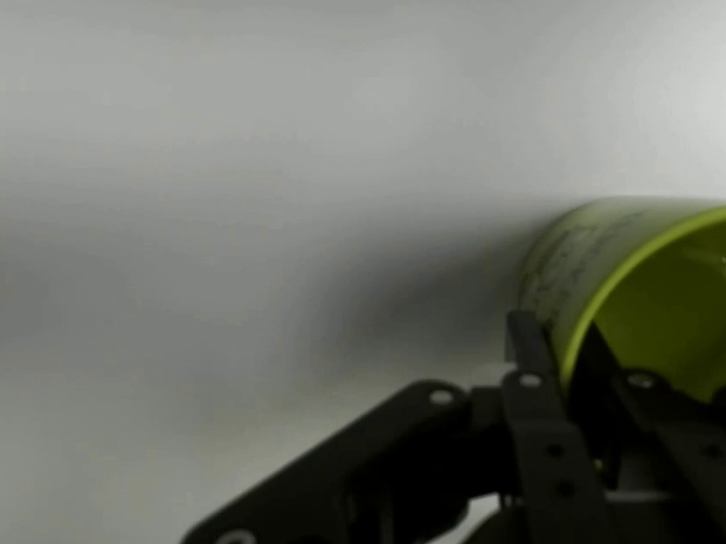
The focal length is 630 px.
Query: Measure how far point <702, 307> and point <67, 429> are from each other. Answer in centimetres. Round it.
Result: 24cm
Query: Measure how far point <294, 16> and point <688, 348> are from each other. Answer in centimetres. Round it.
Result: 18cm
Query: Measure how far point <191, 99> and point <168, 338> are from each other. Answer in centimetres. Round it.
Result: 9cm
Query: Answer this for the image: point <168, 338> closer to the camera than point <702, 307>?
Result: no
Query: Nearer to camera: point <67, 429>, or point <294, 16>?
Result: point <294, 16>
